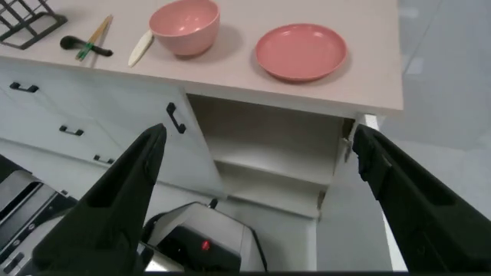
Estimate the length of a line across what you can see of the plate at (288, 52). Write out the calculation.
True size: about 16.9 cm
Edge pixels: (255, 52), (347, 52)
Apparent size = 347 - 255 = 92 px
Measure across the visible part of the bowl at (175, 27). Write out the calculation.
True size: about 14.0 cm
Edge pixels: (150, 27), (218, 27)
Apparent size = 218 - 150 = 68 px
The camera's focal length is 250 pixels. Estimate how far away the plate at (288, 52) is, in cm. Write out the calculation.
Depth = focal length * true size / apparent size = 250 * 16.9 / 92 = 45.9 cm
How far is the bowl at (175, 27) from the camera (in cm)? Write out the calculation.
Depth = focal length * true size / apparent size = 250 * 14.0 / 68 = 51.5 cm
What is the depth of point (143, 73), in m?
0.523
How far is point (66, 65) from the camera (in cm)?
58.7
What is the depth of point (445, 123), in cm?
107.6
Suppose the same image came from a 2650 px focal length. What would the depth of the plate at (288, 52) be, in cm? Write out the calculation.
Depth = focal length * true size / apparent size = 2650 * 16.9 / 92 = 486.8 cm
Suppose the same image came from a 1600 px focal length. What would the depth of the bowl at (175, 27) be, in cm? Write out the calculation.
Depth = focal length * true size / apparent size = 1600 * 14.0 / 68 = 329.4 cm
